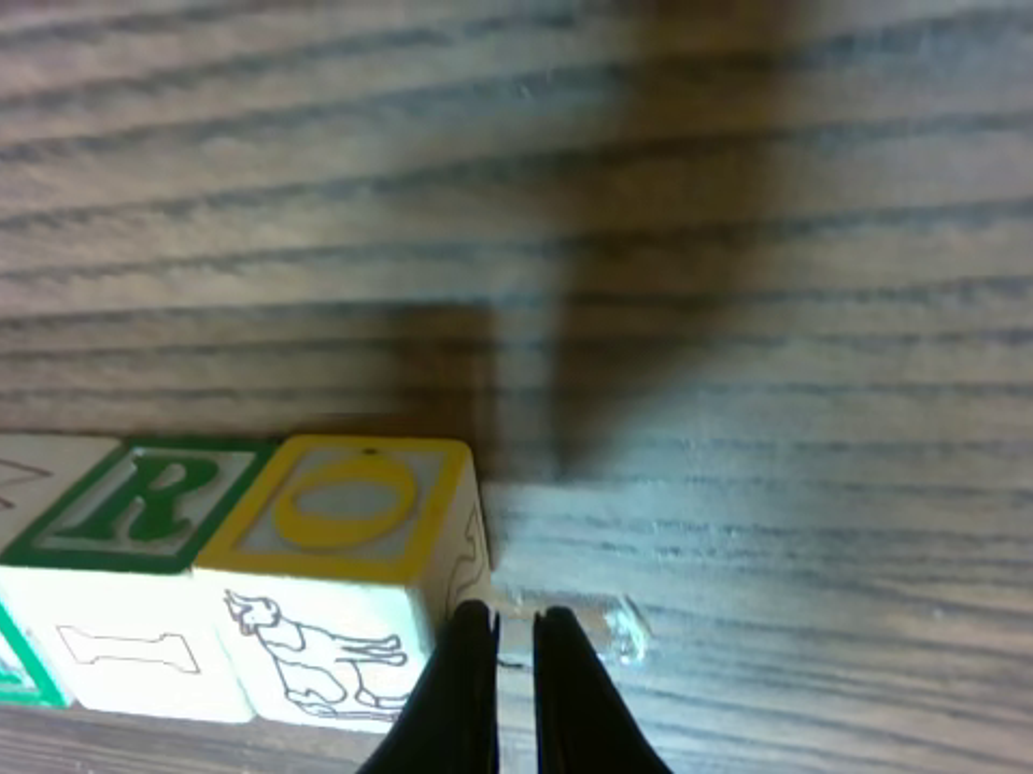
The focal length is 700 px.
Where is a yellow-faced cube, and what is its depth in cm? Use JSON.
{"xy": [343, 560], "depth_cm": 8.7}
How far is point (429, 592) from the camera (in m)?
0.088
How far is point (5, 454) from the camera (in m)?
0.114
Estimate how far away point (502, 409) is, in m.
0.103
